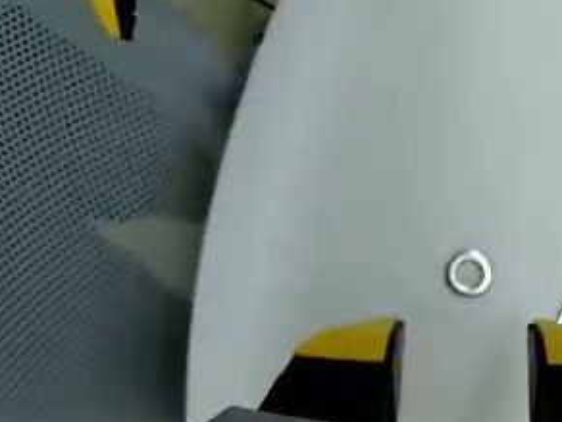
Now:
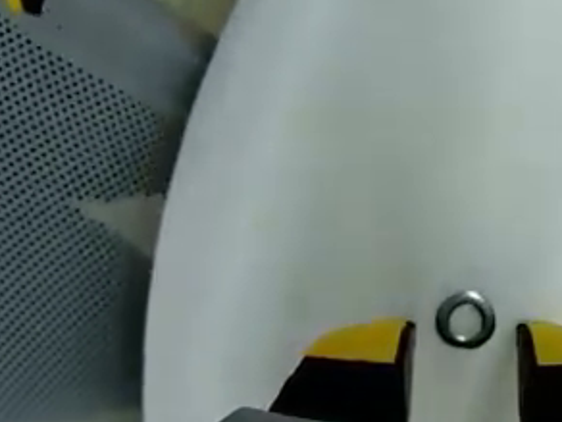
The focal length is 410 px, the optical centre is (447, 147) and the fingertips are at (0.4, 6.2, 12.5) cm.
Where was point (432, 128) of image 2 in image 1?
[431, 135]
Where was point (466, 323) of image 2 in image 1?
[469, 275]
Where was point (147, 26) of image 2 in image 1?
[190, 46]
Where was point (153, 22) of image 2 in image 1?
[195, 43]
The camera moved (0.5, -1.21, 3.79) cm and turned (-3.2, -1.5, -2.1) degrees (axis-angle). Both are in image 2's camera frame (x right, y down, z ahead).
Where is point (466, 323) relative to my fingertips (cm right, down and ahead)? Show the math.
Same point in image 1: (469, 275)
Lens distortion: too large to triangulate
Estimated depth ~ 12.2 cm
Right of the camera ~ 0.6 cm
Down from the camera ~ 5.6 cm
From the fingertips = (right, down, depth) - fingertips = (0.6, 5.6, 12.2) - (0.4, 6.2, 12.5) = (0.2, -0.6, -0.3) cm
If I closed now, would that point be between the fingertips? yes
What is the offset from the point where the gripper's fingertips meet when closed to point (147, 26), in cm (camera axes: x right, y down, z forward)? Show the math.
Same point in image 1: (190, 46)
Lens distortion: too large to triangulate
Estimated depth ~ 13.5 cm
Right of the camera ~ -12.8 cm
Down from the camera ~ -5.2 cm
From the fingertips = (right, down, depth) - fingertips = (-12.8, -5.2, 13.5) - (0.4, 6.2, 12.5) = (-13.2, -11.4, 1.0) cm
If I closed now, would that point be between the fingertips? no
